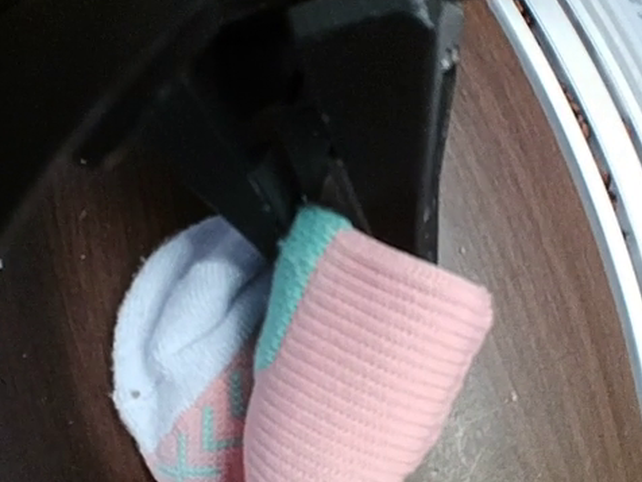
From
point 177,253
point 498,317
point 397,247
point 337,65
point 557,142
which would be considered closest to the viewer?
point 337,65

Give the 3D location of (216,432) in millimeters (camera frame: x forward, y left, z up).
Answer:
(96, 24, -44)

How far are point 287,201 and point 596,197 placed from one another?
0.432 feet

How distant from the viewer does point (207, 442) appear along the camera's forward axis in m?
0.10

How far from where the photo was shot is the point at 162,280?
11.2 centimetres

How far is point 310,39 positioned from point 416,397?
0.06 meters

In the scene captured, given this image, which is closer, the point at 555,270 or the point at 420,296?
the point at 420,296

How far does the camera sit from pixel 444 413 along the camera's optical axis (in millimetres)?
76

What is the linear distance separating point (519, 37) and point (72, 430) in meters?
0.22

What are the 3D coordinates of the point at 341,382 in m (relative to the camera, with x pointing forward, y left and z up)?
(0.073, -0.003, -0.023)

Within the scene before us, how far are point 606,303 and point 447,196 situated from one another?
7.5 cm

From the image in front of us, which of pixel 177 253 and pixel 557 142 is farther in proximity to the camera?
pixel 557 142

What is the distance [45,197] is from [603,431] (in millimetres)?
206

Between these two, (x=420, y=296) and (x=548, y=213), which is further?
(x=548, y=213)

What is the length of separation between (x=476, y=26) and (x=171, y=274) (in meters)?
0.15

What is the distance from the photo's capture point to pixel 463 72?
0.521 feet

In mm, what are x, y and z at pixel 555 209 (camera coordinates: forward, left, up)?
(151, -85, 12)

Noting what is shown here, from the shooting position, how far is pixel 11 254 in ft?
0.38

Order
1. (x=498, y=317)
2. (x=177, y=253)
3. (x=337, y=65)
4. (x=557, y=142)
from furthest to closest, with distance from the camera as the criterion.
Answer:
(x=557, y=142) → (x=498, y=317) → (x=177, y=253) → (x=337, y=65)

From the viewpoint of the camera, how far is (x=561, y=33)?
0.17 meters

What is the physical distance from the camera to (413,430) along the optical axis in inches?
2.79

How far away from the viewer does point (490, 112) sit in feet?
0.51

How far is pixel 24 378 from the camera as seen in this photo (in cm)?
10.9
